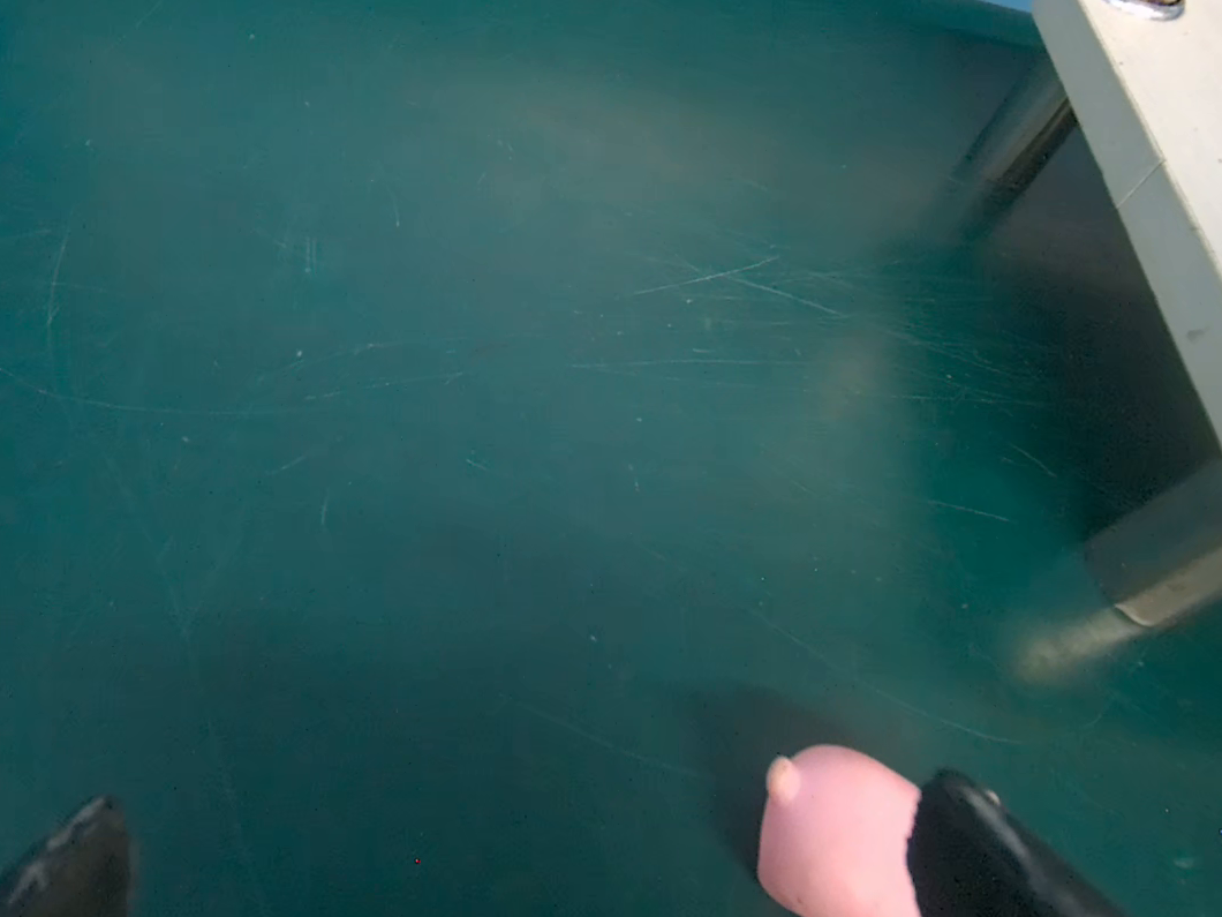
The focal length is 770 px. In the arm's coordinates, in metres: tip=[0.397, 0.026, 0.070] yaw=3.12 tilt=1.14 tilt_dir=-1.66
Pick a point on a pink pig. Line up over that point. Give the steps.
Pink pig: at (838, 857)
Spot straight below the gripper: (458, 898)
Gap right in the image ≈ 0.062 m
Gap up in the image ≈ 0.003 m
Image right, in the arm's axes = (cos(yaw), sin(yaw)) = (cos(3.12), sin(3.12)) = (-1.000, 0.022)
Image up, in the arm's axes = (-sin(yaw), cos(yaw)) = (-0.022, -1.000)
Move = gap right × image right + gap up × image up = 0.062 × (-1.000, 0.022) + 0.003 × (-0.022, -1.000) = (-0.062, -0.002) m
Goal = tip + move = (0.397, 0.026) + (-0.062, -0.002) = (0.335, 0.024) m
Length of the move = √((-0.062)² + (-0.002)²) = 0.062 m
Lined up before the move (within 0.02 m)? 0.062 ≥ 0.02, so no
